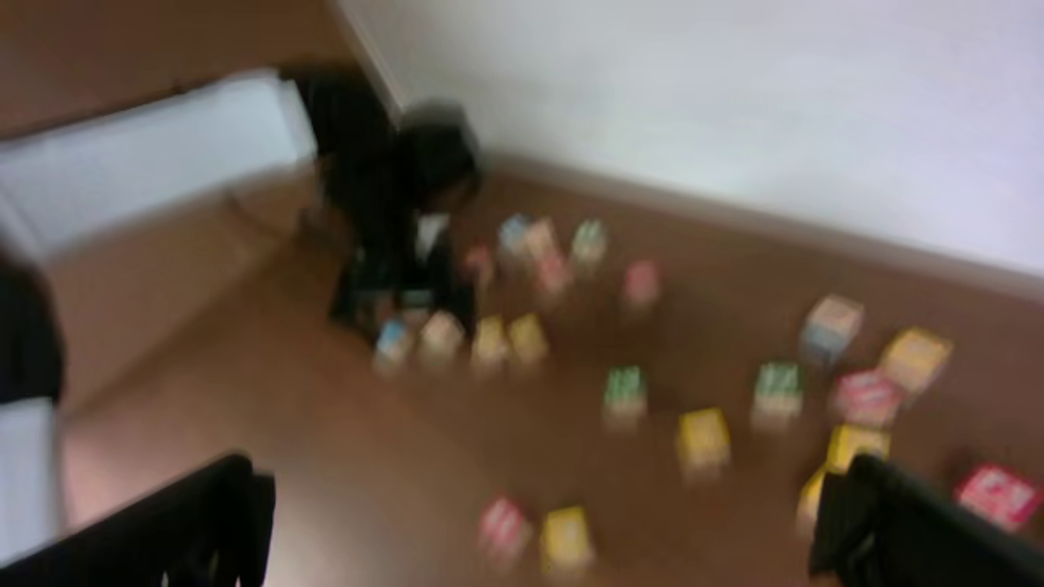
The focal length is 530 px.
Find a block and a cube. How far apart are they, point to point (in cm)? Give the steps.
Block: at (919, 351), depth ~ 43.2 cm
Cube: at (836, 318), depth ~ 47.8 cm
Gap across the image ~ 4.8 cm
Depth gap = 47.8 - 43.2 = 4.6 cm
Straight-line distance = sqrt(gap across the image**2 + depth gap**2) = sqrt(4.8**2 + 4.6**2) = 6.6 cm
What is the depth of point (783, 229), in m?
0.614
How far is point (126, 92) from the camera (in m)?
0.797
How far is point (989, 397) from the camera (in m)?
0.421
